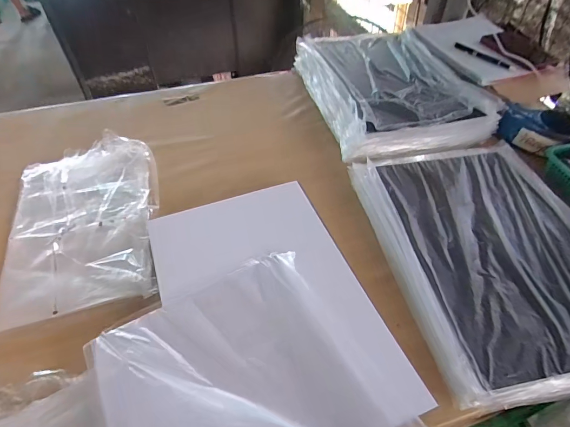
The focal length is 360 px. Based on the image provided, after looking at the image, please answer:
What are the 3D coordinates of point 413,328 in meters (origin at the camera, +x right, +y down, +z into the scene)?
(0.176, 0.157, 0.488)

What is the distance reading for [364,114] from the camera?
27.40 inches

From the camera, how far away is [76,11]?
7.406ft

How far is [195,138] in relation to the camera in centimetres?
87.0

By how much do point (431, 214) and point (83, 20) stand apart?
2.65 meters

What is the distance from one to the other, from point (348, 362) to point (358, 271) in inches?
7.55

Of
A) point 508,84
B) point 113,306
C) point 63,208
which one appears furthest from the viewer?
point 508,84

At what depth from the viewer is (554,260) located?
0.54 metres

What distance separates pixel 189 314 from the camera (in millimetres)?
468

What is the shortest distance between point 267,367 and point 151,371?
0.13m

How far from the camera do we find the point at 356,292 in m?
0.47

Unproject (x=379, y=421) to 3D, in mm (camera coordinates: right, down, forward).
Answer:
(99, 219, 375)

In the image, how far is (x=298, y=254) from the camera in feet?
1.71

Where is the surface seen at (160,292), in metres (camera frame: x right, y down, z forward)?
(-0.172, 0.110, 0.496)

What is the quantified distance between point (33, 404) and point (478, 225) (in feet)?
2.19

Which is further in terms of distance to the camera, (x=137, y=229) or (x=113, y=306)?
(x=137, y=229)

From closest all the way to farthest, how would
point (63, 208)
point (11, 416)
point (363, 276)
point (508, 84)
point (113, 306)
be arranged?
point (11, 416) < point (113, 306) < point (363, 276) < point (63, 208) < point (508, 84)

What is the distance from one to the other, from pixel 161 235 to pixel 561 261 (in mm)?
601

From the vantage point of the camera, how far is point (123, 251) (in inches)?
22.71

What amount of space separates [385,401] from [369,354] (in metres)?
0.05

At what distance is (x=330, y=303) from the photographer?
0.46 meters

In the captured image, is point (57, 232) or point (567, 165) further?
point (567, 165)

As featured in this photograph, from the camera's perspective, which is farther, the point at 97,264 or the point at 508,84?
the point at 508,84
